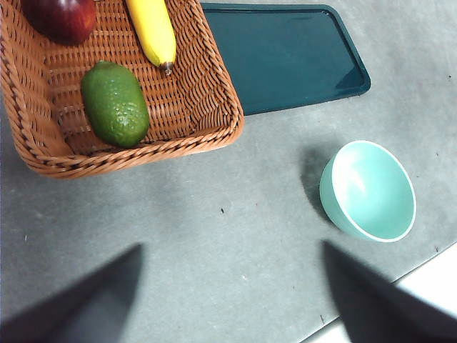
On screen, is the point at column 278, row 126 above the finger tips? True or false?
true
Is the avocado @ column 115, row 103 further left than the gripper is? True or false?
true
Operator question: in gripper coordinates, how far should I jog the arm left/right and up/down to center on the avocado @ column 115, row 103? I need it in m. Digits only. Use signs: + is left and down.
+0.102, -0.028
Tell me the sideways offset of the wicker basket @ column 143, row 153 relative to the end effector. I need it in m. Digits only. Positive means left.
+0.077
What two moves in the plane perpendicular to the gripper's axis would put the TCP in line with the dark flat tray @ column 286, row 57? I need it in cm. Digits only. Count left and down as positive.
-7.4, -6.2
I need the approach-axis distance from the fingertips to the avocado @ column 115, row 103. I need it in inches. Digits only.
6.9
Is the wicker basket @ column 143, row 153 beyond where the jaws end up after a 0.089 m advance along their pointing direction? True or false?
true
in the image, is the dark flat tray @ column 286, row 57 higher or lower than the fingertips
higher
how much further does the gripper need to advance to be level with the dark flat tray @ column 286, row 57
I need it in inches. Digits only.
15.3
